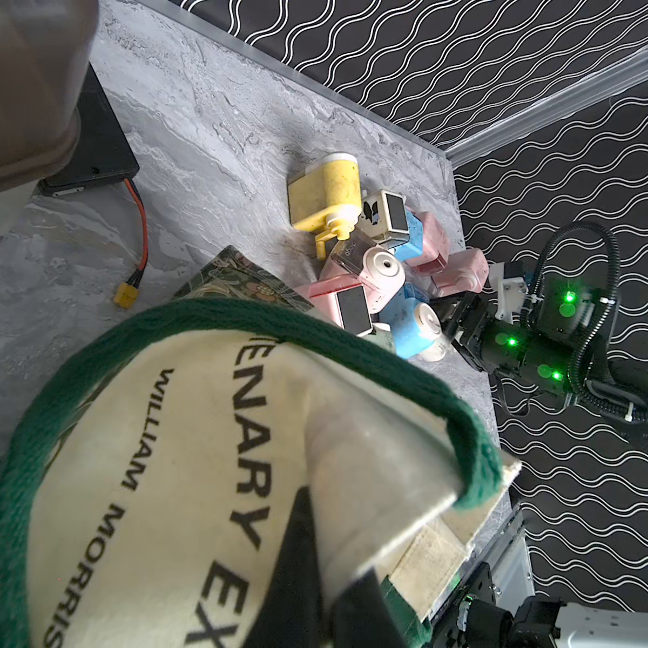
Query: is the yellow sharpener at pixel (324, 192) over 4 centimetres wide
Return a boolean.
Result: True
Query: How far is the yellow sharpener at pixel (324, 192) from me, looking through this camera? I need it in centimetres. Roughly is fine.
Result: 40 centimetres
